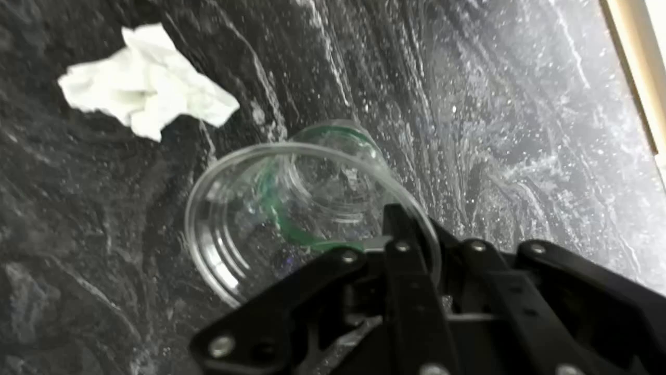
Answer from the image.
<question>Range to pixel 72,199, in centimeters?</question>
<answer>~31.1 cm</answer>
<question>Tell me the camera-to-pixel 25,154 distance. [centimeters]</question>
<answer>~29.6 cm</answer>
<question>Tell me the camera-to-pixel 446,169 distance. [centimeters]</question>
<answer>~28.5 cm</answer>
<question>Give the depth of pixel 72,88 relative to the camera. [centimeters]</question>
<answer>~24.1 cm</answer>
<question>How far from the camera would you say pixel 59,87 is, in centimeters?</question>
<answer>~27.2 cm</answer>
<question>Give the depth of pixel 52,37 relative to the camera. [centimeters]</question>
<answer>~25.6 cm</answer>
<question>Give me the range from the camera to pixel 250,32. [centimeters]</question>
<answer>~24.8 cm</answer>
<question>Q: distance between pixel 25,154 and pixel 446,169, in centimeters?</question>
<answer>~32.4 cm</answer>
